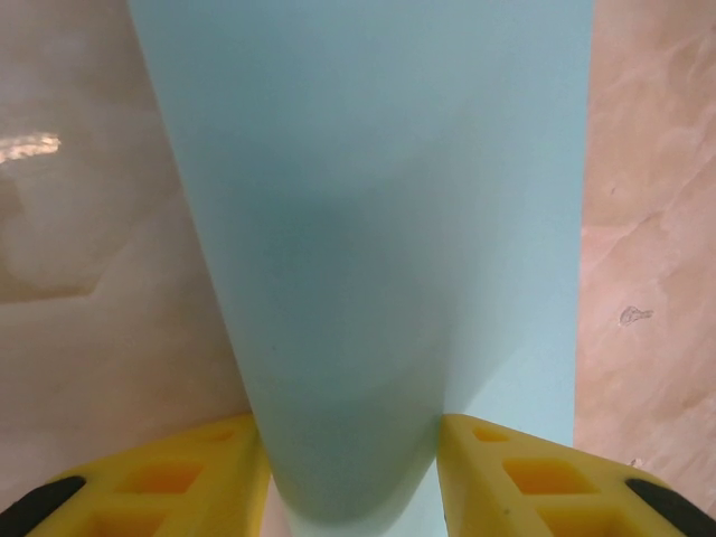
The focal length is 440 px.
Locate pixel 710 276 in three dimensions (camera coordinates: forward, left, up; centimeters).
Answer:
(13.7, -11.3, -0.1)

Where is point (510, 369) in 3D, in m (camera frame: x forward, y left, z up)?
(0.114, -0.041, -0.025)

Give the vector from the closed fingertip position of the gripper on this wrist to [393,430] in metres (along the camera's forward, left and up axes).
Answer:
(0.003, -0.009, 0.000)

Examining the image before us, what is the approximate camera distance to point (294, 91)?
0.226 ft

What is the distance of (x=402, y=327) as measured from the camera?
91 millimetres

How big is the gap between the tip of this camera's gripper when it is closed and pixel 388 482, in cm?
1.8

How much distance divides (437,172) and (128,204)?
0.178 feet

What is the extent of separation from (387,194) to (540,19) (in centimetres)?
4.5

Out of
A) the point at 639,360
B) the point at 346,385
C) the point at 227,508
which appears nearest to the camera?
the point at 227,508

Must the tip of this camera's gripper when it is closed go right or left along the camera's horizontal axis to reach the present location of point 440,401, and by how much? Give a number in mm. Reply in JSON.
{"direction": "right", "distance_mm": 20}

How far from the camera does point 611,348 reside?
13.1cm

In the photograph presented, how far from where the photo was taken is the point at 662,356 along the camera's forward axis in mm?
143

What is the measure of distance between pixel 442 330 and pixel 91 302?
0.068 metres

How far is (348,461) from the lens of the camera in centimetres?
9.4

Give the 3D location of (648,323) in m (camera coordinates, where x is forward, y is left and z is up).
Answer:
(0.133, -0.091, -0.016)

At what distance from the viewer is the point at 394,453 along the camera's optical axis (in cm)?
9.9

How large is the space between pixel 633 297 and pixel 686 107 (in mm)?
51

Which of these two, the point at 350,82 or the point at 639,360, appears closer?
the point at 350,82

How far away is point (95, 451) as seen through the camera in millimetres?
81

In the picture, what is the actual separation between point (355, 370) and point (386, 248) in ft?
0.083

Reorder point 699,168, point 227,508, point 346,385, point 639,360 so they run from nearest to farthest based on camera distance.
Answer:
1. point 227,508
2. point 346,385
3. point 699,168
4. point 639,360

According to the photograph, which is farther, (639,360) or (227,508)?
(639,360)

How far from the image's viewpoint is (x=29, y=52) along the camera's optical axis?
0.057 m

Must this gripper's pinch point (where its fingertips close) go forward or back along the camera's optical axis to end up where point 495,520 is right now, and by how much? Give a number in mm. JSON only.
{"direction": "back", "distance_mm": 34}

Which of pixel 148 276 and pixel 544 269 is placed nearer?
pixel 148 276

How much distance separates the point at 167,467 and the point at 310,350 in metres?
0.030

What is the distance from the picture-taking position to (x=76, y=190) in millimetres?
65
